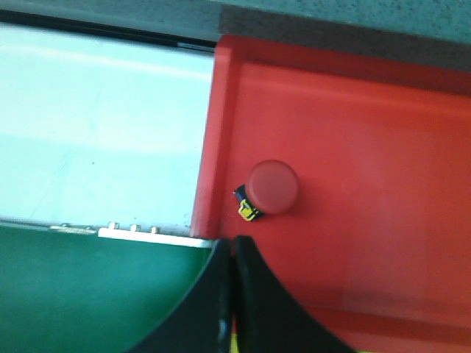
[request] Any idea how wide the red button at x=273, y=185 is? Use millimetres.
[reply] 38 mm
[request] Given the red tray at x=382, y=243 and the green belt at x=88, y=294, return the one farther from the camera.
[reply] The red tray
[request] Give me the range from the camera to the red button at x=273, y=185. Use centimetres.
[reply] 25.1 cm
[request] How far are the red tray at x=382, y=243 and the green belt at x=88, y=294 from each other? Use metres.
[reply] 0.242 m
